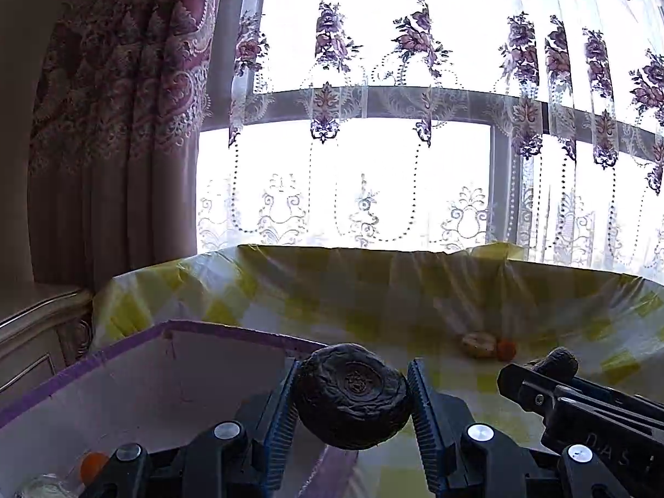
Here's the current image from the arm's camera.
<question>the depth at the dark wrinkled round fruit (inches)? Roughly is fine. Number only.</question>
<answer>4</answer>
<question>Roughly how far is the dark wrinkled round fruit at pixel (x=352, y=397) from the purple-edged white box at pixel (x=82, y=387) in the actual scene (inches)? Roughly is fine. Number only.</question>
<answer>12</answer>
<question>Exceeds 3 inches in width: the dark wrinkled round fruit?</question>
<answer>No</answer>
